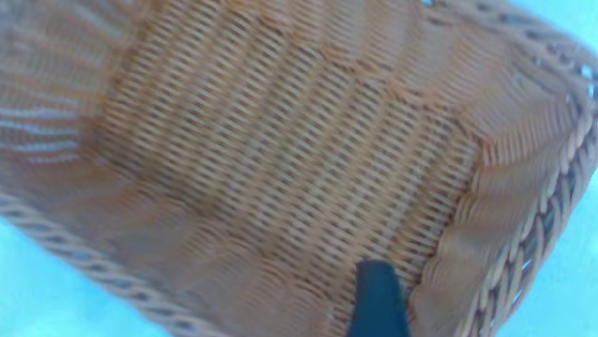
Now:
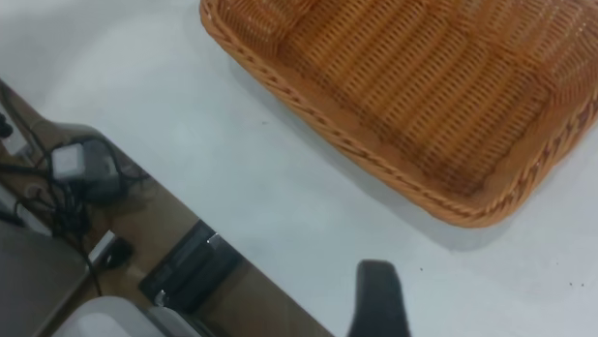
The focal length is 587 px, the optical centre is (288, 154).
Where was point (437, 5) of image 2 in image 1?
[300, 32]
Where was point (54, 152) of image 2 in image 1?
out of view
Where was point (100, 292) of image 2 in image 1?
hidden
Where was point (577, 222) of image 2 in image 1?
[548, 332]
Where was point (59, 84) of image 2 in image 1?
out of view
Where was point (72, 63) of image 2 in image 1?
out of view
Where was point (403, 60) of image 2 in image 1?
[268, 126]
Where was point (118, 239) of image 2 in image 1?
hidden
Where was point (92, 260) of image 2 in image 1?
hidden
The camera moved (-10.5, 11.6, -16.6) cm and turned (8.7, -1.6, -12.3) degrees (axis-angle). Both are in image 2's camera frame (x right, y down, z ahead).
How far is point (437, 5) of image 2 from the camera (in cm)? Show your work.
Match in image 1: (300, 32)
Lens distortion: small
Corrected for the turn = (300, 32) rotated by (-8.7, 1.6, 12.3) degrees = (332, 129)
Parallax in y = 129 − 5 = 124 px
Pixels from centre = 129 − 154 = -25 px
Depth = (focal length × move down − pixels from centre × move ahead) / parallax = (587 × 11.6 − (-25) × (-16.6)) / 124 = (6809.2 − 415) / 124 = 6394.2 / 124 = 51.6 cm
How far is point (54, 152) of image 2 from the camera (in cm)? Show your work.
Match in image 1: out of view, so can't triangulate
Depth by eye ≈ 147.4 cm
